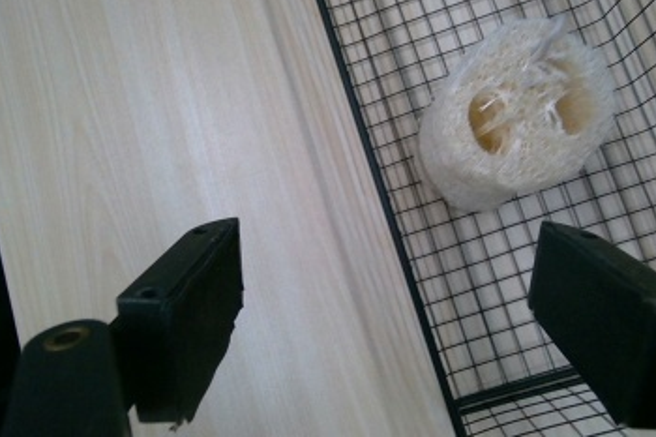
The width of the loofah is 2.3 inches.
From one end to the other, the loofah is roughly 3.6 inches.
